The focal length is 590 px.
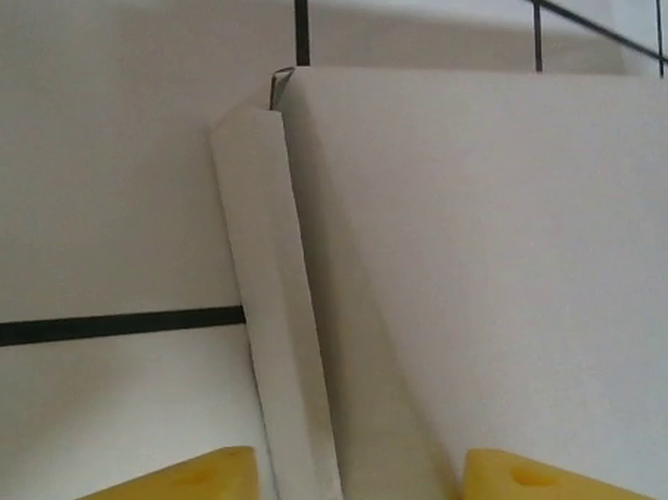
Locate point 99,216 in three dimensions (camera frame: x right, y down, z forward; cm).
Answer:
(-4.3, -0.6, 10.9)

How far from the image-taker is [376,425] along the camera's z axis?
10.3 cm

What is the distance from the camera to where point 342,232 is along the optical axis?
10.5 cm

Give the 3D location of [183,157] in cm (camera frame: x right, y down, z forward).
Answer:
(-3.0, -1.9, 11.9)

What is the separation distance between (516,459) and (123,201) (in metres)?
0.082

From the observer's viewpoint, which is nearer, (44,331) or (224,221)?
(44,331)

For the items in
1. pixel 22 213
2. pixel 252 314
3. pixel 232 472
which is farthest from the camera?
pixel 252 314

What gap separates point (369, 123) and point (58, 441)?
0.081m

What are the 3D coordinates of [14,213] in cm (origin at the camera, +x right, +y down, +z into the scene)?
(-5.4, -0.6, 10.0)

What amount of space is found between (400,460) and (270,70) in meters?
0.088

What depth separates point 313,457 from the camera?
0.105 m

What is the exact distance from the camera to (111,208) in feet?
0.361

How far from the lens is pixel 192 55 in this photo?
0.399 feet

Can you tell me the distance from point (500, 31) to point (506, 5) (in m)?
0.011

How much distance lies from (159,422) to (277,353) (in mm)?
27

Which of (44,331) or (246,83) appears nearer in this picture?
(44,331)

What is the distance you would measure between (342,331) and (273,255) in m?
0.018

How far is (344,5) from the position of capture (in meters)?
0.147

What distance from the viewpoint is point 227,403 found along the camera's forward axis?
0.400ft

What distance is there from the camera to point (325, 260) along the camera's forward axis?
10.5cm

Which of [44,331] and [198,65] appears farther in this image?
[198,65]

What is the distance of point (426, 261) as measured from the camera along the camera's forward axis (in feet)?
0.371

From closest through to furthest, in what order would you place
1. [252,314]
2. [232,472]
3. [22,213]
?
[232,472]
[22,213]
[252,314]
